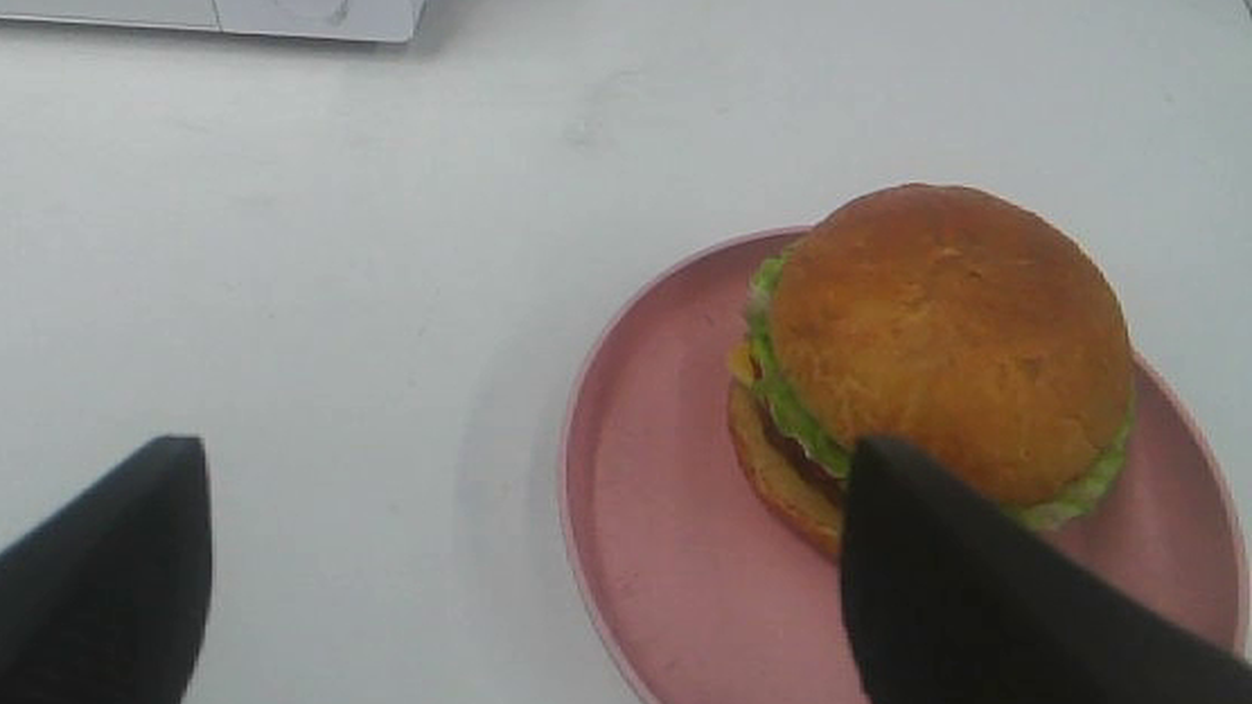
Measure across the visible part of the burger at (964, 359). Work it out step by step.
Physical size ≈ 11.9 cm
Endpoints: (729, 387), (1127, 341)
Apparent size = √((1127 − 729)² + (387 − 341)²) = 401 px
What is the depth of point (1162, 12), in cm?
54.7
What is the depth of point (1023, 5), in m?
0.55
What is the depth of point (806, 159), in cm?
48.8
